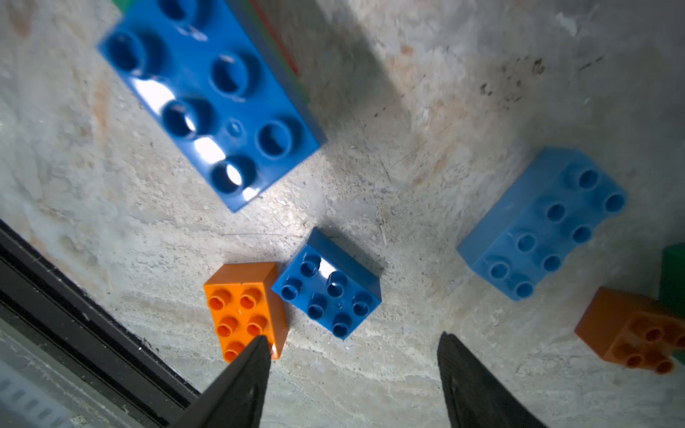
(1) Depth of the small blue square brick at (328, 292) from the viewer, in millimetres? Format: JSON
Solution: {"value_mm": 119}
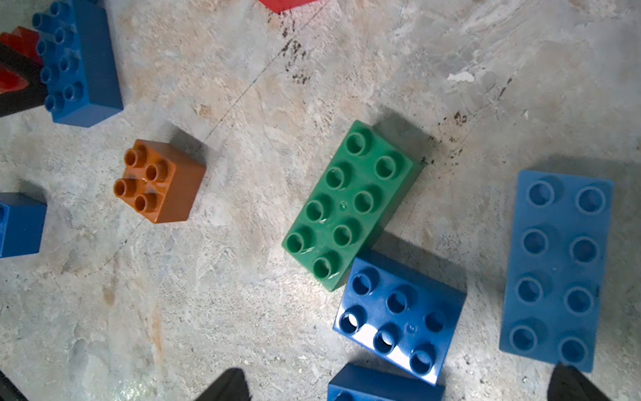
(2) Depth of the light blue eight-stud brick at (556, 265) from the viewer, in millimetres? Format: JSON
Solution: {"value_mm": 117}
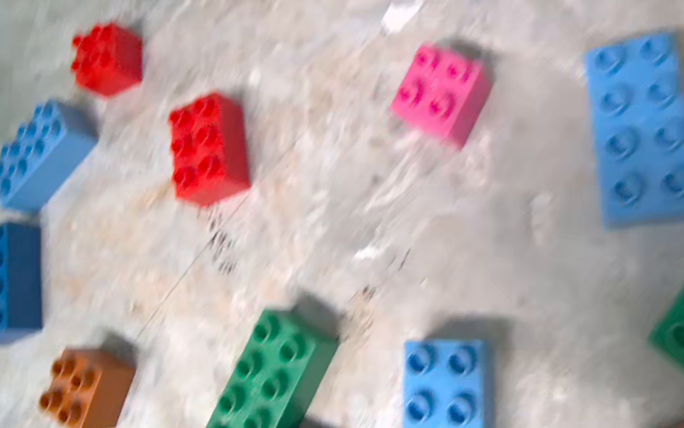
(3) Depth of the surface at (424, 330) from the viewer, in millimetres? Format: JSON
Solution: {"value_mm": 208}
